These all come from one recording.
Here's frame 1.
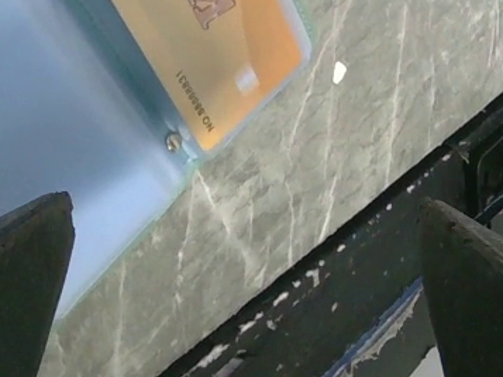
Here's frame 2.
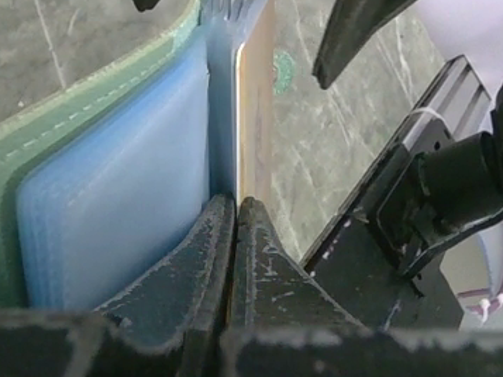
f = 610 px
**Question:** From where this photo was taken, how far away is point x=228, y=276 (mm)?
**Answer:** Somewhere near 97 millimetres.

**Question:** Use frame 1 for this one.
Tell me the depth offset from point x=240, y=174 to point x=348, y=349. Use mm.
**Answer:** The gap is 78 millimetres.

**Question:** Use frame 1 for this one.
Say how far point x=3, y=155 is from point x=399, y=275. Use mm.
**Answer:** Approximately 238 millimetres.

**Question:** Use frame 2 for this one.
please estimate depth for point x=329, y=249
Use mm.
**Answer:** I'd estimate 379 millimetres.

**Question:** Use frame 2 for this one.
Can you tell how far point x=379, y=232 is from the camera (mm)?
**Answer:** 415 millimetres or so.

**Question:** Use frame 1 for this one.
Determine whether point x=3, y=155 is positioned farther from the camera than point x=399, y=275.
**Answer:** No.

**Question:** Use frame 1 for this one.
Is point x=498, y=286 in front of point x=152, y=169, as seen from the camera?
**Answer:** Yes.

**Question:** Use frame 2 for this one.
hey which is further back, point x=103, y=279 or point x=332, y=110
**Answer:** It would be point x=332, y=110.

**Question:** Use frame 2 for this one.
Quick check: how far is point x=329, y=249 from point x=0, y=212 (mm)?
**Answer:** They're about 298 millimetres apart.

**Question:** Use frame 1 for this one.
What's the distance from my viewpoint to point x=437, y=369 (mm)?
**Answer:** Around 389 millimetres.

